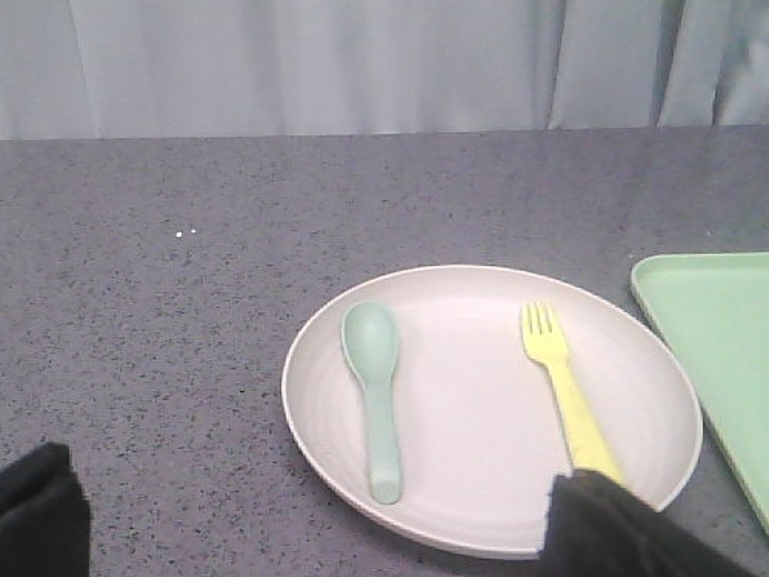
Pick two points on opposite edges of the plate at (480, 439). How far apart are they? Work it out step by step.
Actual span ≈ 21.8 cm
Edges: (283, 370), (698, 453)
Apparent span = √((698 - 283)² + (453 - 370)²) = 423 px
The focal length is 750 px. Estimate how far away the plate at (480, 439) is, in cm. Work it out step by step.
Depth = focal length × actual span / apparent span = 750 × 21.8 / 423 = 38.7 cm
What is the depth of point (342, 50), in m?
0.696
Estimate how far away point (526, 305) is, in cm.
49.5
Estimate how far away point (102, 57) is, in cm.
69.6
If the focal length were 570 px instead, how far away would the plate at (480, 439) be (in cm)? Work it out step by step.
Depth = focal length × actual span / apparent span = 570 × 21.8 / 423 = 29.4 cm
